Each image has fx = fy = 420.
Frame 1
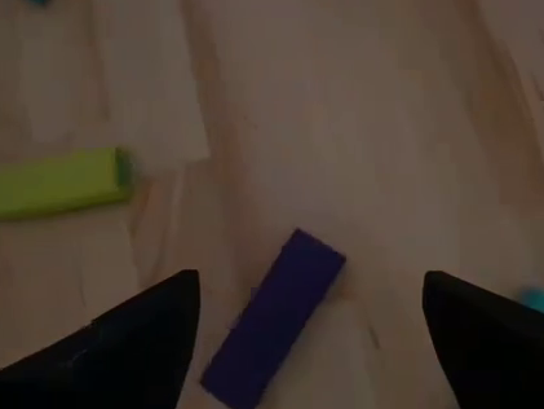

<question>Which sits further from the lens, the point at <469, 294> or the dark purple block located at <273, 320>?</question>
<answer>the dark purple block located at <273, 320></answer>
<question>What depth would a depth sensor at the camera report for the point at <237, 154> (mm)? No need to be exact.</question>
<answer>about 199 millimetres</answer>
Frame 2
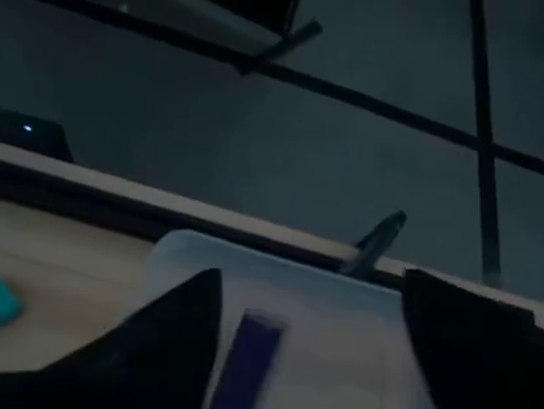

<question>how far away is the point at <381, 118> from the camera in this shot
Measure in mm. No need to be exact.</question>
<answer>about 1585 millimetres</answer>
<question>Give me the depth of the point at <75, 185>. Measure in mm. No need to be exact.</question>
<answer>about 286 millimetres</answer>
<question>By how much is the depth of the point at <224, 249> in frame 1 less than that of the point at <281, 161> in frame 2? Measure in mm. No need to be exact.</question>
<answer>1192 millimetres</answer>
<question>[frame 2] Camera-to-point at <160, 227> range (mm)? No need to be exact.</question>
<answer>about 293 millimetres</answer>
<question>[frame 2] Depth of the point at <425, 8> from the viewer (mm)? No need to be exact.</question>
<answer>about 1971 millimetres</answer>
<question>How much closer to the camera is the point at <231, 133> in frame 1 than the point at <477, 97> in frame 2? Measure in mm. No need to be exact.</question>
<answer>1576 millimetres</answer>
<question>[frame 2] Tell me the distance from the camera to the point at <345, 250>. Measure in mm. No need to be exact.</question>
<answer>about 319 millimetres</answer>
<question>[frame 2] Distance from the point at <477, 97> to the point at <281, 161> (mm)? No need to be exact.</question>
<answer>about 981 millimetres</answer>
